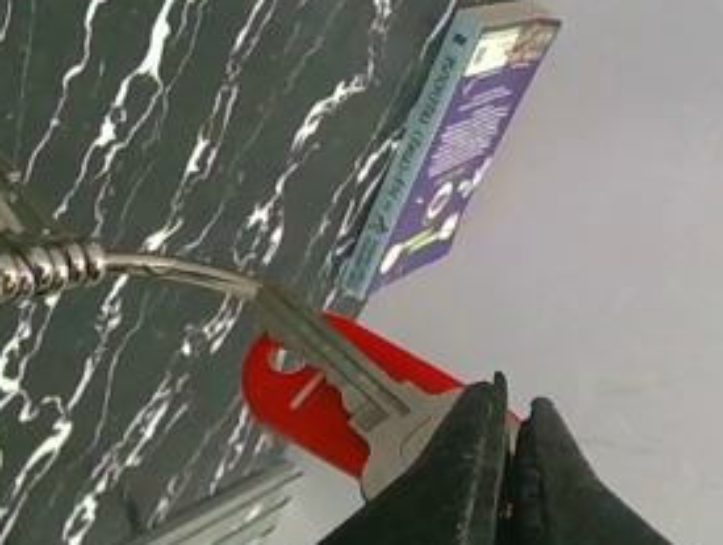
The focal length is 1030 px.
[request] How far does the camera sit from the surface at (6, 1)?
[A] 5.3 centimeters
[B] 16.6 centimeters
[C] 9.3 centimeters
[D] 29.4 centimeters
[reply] D
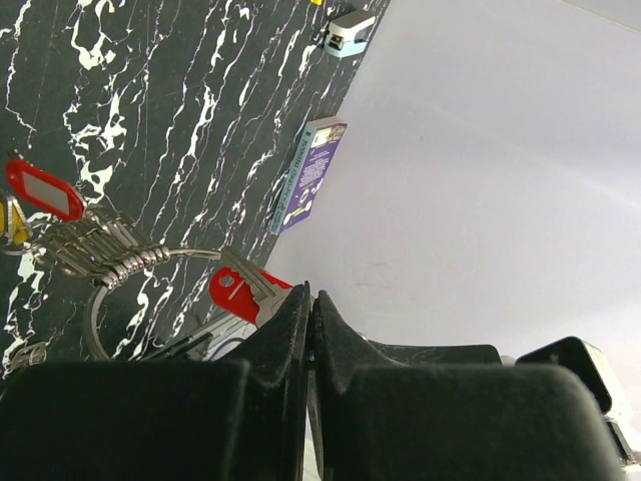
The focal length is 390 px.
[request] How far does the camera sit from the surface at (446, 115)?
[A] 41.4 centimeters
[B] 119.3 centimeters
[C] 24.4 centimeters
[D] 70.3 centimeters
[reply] D
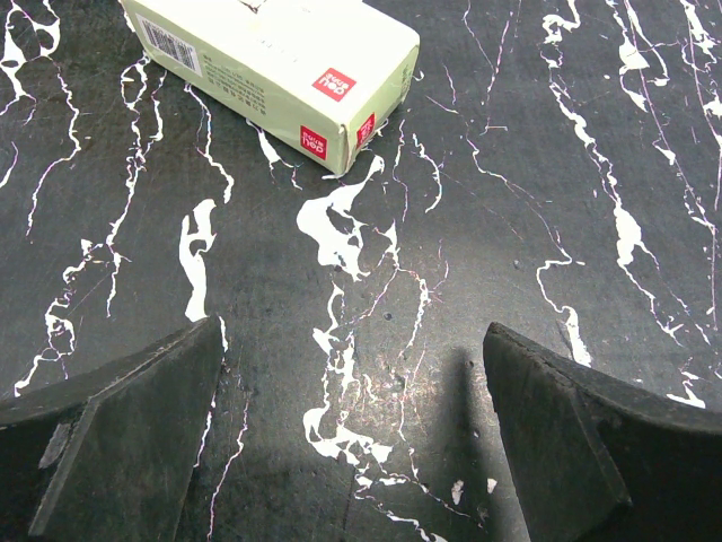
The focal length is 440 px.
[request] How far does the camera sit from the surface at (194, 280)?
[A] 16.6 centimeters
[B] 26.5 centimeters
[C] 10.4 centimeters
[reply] A
